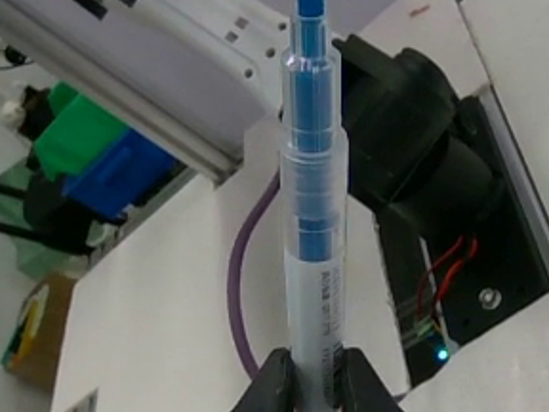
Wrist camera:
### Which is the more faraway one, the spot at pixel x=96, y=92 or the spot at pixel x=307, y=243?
the spot at pixel x=96, y=92

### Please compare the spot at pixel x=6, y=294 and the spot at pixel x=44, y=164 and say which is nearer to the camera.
the spot at pixel x=44, y=164

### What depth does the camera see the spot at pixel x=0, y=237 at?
288cm

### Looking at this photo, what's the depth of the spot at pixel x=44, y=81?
154cm

